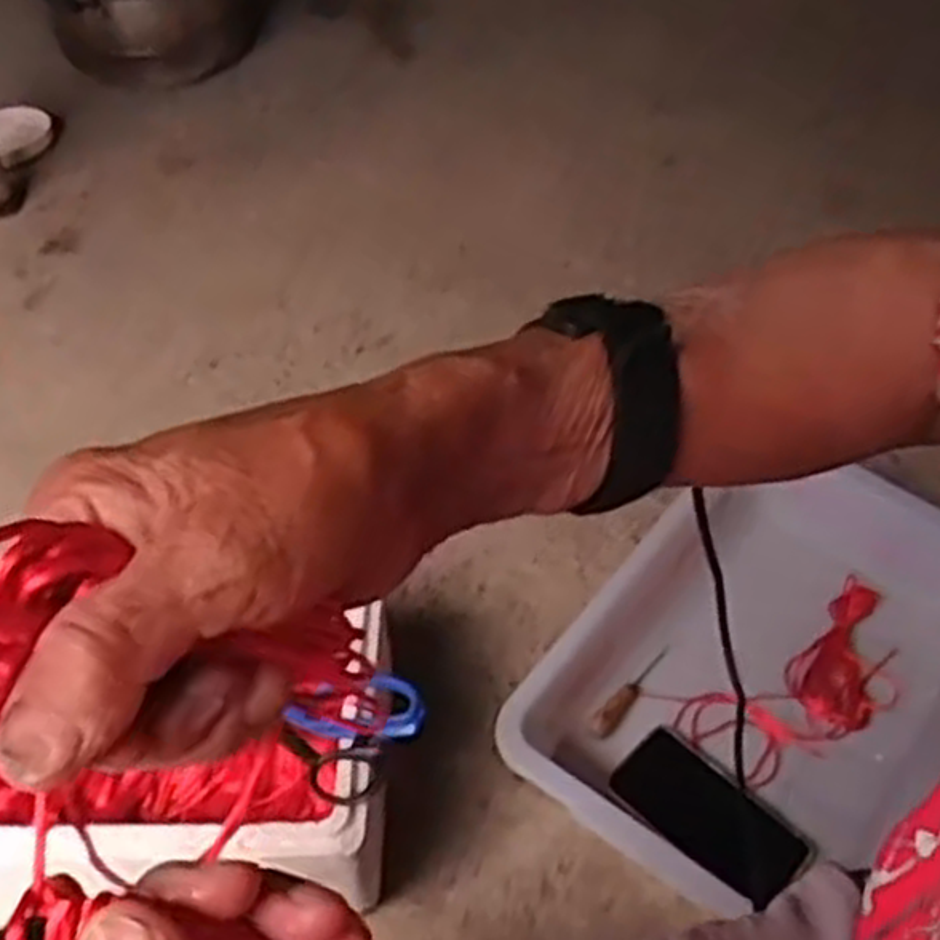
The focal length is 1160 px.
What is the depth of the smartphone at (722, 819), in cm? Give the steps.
Edge pixels: (628, 754), (791, 881)
True size parallel to the image plane ≈ 16.4 cm
Size in the image = √((791 − 628)² + (881 − 754)²) = 207 px
Distance = focal length × true size ÷ size in the image = 1160 × 16.4 ÷ 207 = 91.9 cm
